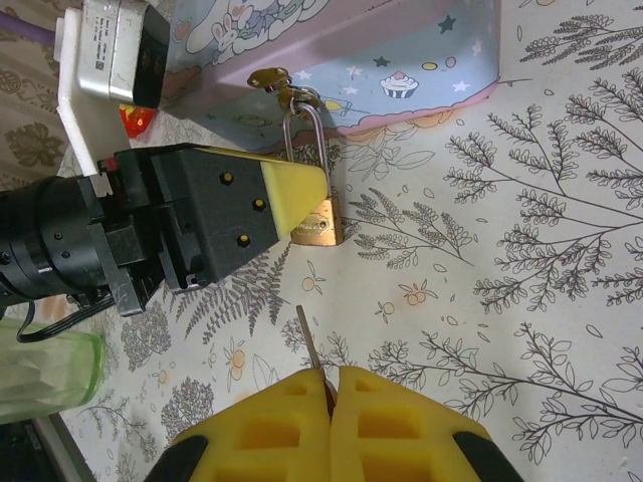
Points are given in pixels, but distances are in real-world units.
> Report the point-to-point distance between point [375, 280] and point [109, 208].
about 12.1 centimeters
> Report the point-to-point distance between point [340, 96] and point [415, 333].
about 11.7 centimeters
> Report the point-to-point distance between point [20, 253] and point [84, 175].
about 4.7 centimeters
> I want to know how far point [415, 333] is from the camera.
about 17.4 centimeters
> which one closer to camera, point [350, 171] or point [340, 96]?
point [340, 96]
